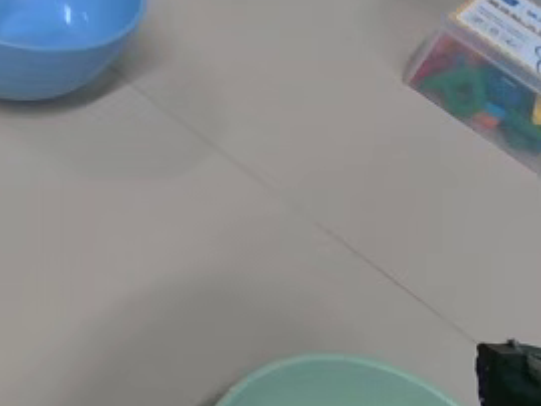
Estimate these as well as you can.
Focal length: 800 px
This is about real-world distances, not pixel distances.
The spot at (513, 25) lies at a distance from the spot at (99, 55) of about 0.33 m.
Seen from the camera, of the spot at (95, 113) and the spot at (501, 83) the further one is the spot at (501, 83).
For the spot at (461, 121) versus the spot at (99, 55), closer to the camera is the spot at (99, 55).
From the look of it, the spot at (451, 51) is 0.57 m from the camera.
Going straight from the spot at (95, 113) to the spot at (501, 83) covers 0.29 m.
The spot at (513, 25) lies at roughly 0.59 m from the camera.
